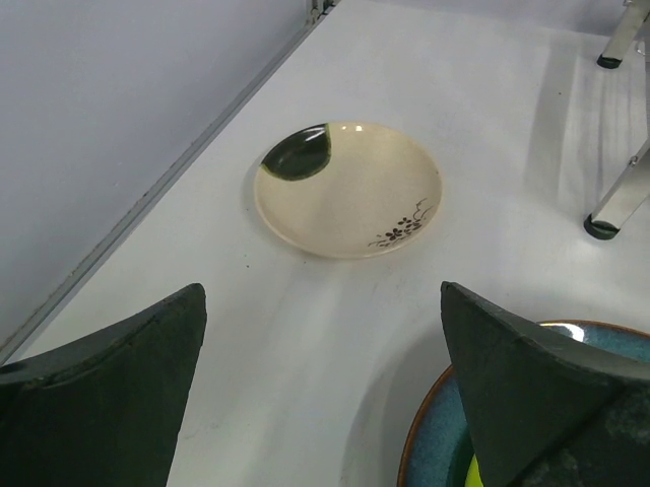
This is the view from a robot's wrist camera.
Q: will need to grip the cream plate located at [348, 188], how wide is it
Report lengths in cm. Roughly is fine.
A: 15
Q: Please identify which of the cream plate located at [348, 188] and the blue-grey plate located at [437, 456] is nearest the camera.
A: blue-grey plate
